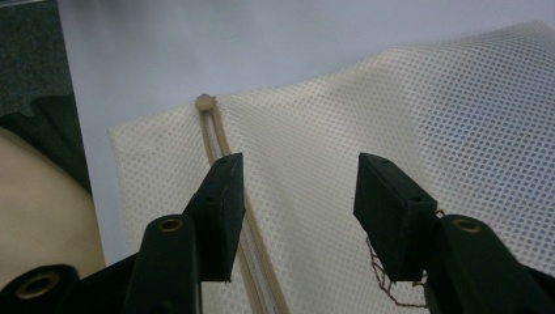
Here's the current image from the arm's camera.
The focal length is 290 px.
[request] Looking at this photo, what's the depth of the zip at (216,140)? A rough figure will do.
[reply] 20 cm
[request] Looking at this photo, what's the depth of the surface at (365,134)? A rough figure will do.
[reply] 21 cm
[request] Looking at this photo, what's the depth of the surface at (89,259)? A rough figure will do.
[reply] 21 cm
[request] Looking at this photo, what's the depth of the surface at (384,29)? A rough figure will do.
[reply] 25 cm
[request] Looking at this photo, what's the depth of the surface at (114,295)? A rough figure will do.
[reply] 6 cm
